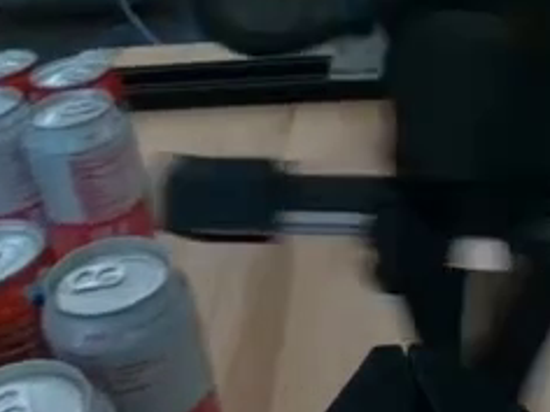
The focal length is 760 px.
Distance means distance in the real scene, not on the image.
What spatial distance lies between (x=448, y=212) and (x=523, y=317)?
1.34 inches

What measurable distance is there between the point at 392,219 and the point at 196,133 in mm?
536

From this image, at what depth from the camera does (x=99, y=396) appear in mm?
269

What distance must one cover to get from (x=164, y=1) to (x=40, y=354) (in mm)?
2972

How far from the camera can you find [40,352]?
34.2 centimetres

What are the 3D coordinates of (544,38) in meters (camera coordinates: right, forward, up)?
(0.054, 0.148, 0.033)

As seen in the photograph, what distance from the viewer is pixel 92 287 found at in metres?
0.322

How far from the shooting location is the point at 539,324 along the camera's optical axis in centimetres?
19.4

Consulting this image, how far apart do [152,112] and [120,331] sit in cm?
49.1

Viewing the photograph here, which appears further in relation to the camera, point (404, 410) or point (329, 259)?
point (329, 259)

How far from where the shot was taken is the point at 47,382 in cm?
27.5

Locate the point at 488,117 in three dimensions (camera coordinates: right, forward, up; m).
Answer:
(0.045, 0.156, 0.018)

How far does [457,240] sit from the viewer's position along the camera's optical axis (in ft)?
0.652

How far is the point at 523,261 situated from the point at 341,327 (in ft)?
0.917

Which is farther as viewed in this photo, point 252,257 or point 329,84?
point 329,84

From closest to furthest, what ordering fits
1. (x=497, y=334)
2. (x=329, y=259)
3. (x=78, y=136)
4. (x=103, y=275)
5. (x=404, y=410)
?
(x=404, y=410) → (x=497, y=334) → (x=103, y=275) → (x=78, y=136) → (x=329, y=259)

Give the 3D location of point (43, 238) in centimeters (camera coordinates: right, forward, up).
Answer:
(-10.8, 36.0, -1.6)

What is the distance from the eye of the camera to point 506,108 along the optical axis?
155 millimetres

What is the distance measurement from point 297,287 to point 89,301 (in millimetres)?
208

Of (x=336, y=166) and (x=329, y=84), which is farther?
(x=329, y=84)

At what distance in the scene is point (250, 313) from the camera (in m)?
0.486

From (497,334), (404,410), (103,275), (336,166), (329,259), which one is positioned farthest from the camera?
(336,166)

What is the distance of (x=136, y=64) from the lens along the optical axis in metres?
0.870
